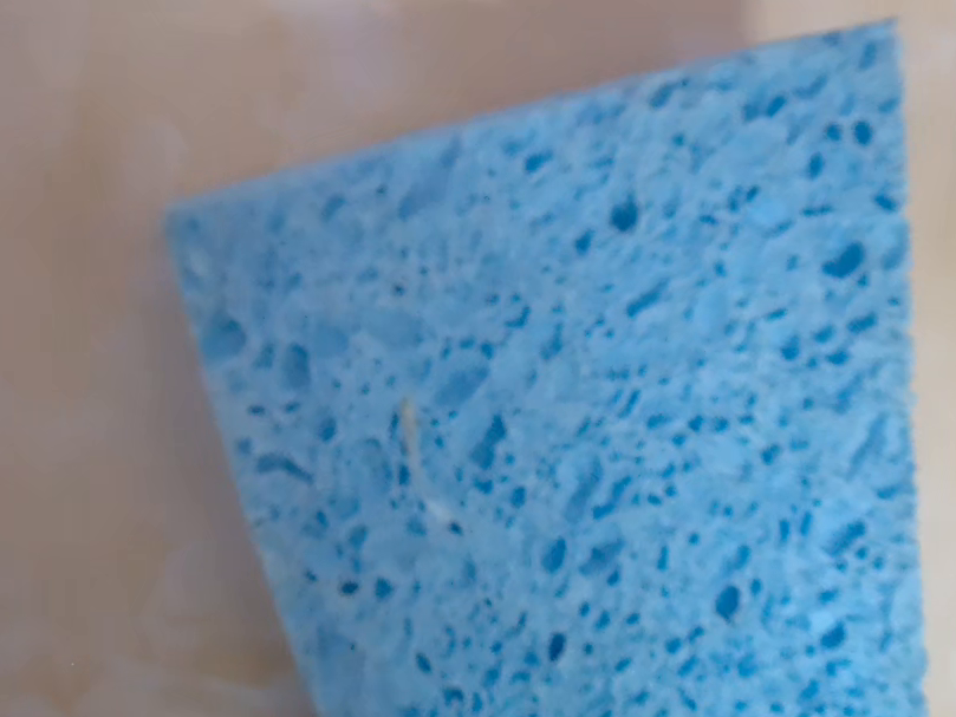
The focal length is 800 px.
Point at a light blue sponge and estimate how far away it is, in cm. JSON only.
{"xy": [551, 328], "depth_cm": 7.7}
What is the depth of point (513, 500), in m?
0.079
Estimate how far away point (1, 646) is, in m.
0.076
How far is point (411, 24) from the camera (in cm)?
8.2
